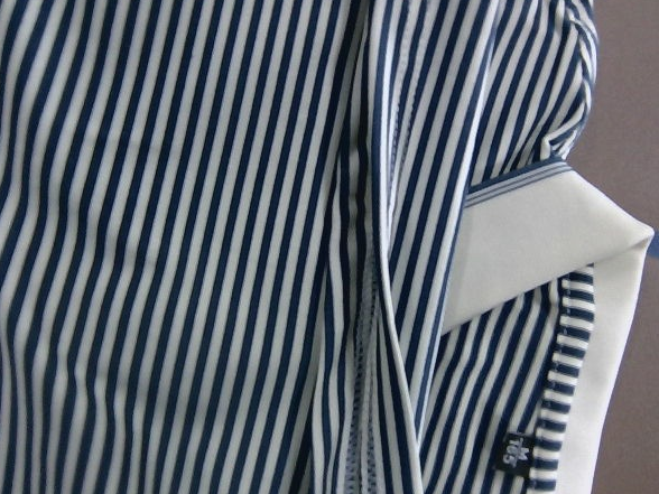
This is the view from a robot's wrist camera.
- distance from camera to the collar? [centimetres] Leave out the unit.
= 17.6
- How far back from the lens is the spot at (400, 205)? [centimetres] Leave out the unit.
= 16.9
